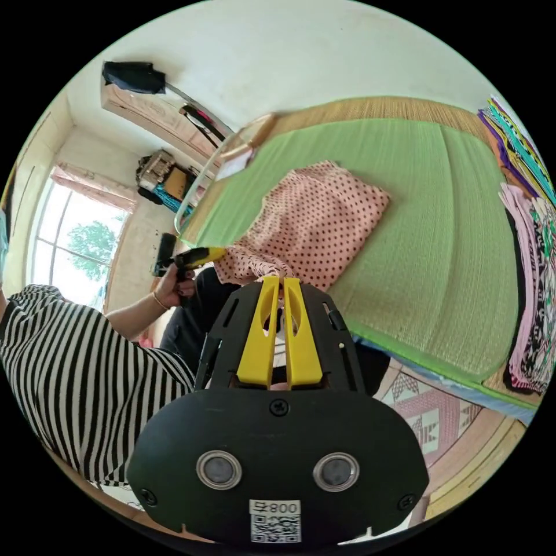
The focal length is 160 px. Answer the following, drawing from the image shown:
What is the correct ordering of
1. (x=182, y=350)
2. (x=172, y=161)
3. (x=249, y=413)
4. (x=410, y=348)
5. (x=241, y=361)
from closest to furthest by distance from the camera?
(x=249, y=413) → (x=241, y=361) → (x=410, y=348) → (x=182, y=350) → (x=172, y=161)

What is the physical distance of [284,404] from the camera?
4.6 centimetres

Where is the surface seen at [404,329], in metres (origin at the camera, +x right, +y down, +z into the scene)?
(0.202, 0.074, 0.213)

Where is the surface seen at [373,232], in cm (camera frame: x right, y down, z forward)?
(18.2, -10.0, 27.8)

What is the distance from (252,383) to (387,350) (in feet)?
0.847

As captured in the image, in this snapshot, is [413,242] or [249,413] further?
[413,242]

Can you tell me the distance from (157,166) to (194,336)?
2083 millimetres

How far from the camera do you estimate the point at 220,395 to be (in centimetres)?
4.7

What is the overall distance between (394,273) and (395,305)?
58mm

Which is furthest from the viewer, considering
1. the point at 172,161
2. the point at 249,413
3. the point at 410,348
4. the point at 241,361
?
the point at 172,161

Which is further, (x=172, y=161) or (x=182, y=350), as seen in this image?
(x=172, y=161)

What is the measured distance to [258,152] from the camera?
0.640 m

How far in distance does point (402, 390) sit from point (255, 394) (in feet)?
2.705

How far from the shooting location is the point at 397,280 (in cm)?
24.1

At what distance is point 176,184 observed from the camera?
1.570 metres

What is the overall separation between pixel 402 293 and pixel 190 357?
50.3 cm

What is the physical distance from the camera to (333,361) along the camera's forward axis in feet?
0.214

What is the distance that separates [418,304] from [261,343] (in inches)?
10.77

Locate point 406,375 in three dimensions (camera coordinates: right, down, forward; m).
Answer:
(0.544, 0.397, 0.509)

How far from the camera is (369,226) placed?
272mm

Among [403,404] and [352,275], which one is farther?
[403,404]

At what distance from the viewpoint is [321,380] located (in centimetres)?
6.2

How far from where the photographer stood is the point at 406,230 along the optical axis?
0.800 feet
